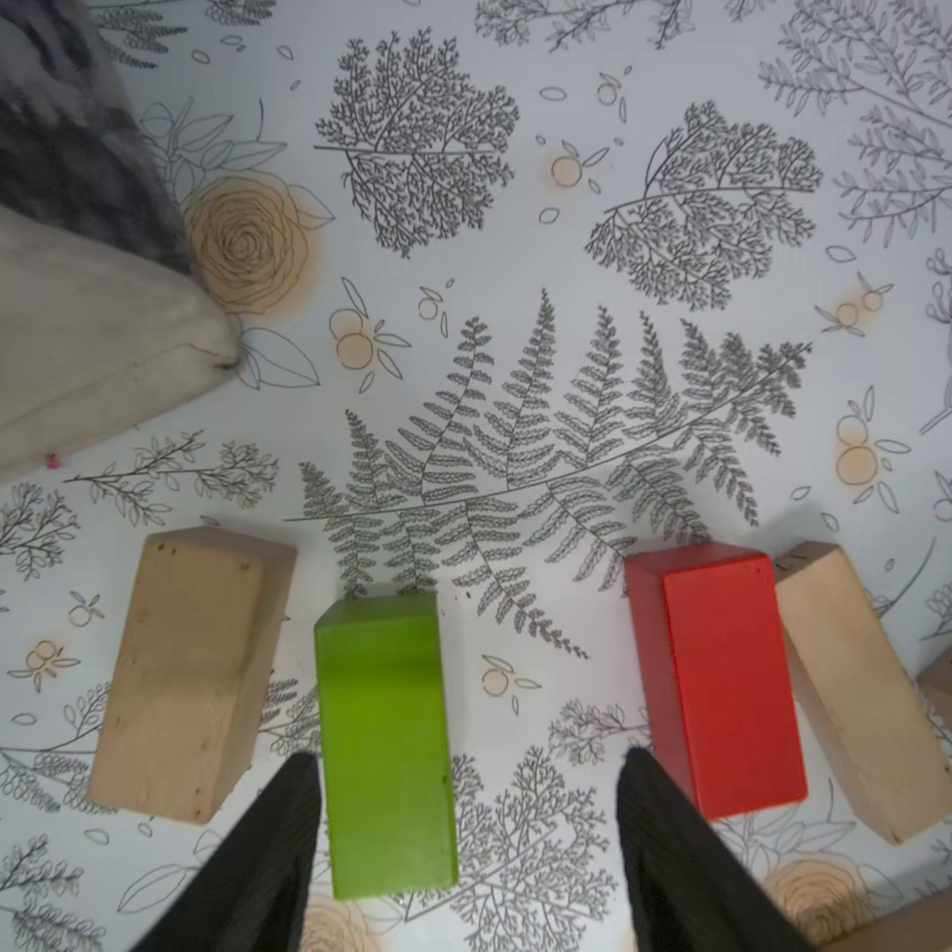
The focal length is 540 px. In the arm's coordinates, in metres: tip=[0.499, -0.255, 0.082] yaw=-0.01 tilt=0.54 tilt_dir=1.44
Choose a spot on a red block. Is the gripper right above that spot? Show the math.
Red block: at (699, 589)
Going straight down, the gripper lands at: (451, 707)
Offset right in the image: about 0.062 m
Offset up in the image: about 0.026 m
Image right, in the arm's axes = (cos(yaw), sin(yaw)) = (cos(-0.01), sin(-0.01)) = (1.000, -0.010)
Image up, in the arm's axes = (-sin(yaw), cos(yaw)) = (0.010, 1.000)
Move = offset right * image right + offset up * image up = 0.062 * (1.000, -0.010) + 0.026 * (0.010, 1.000) = (0.062, 0.025) m
New position = tip + move = (0.499, -0.255) + (0.062, 0.025) = (0.561, -0.230) m
Length of the move = sqrt(0.062^2 + 0.025^2) = 0.067 m
Lined up (within 0.02 m)? 0.067 >= 0.02, so no
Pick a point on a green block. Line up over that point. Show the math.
Green block: at (376, 636)
Going straight down, the gripper lands at: (451, 707)
Offset right in the image: about -0.017 m
Offset up in the image: about 0.016 m
Image right, in the arm's axes = (cos(yaw), sin(yaw)) = (cos(-0.01), sin(-0.01)) = (1.000, -0.010)
Image up, in the arm's axes = (-sin(yaw), cos(yaw)) = (0.010, 1.000)
Move = offset right * image right + offset up * image up = -0.017 * (1.000, -0.010) + 0.016 * (0.010, 1.000) = (-0.017, 0.016) m
New position = tip + move = (0.499, -0.255) + (-0.017, 0.016) = (0.482, -0.239) m
Length of the move = sqrt((-0.017)^2 + 0.016^2) = 0.023 m
Lined up before the move (within 0.02 m)? 0.023 >= 0.02, so no
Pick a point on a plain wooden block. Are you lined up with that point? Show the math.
Plain wooden block: at (852, 685)
Going straight down, the gripper lands at: (451, 707)
Offset right in the image: about 0.111 m
Offset up in the image: about -0.001 m
Image right, in the arm's axes = (cos(yaw), sin(yaw)) = (cos(-0.01), sin(-0.01)) = (1.000, -0.010)
Image up, in the arm's axes = (-sin(yaw), cos(yaw)) = (0.010, 1.000)
Move = offset right * image right + offset up * image up = 0.111 * (1.000, -0.010) + (-0.001) * (0.010, 1.000) = (0.111, -0.002) m
New position = tip + move = (0.499, -0.255) + (0.111, -0.002) = (0.610, -0.257) m
Length of the move = sqrt(0.111^2 + (-0.002)^2) = 0.111 m
Lined up (within 0.02 m)? 0.111 >= 0.02, so no
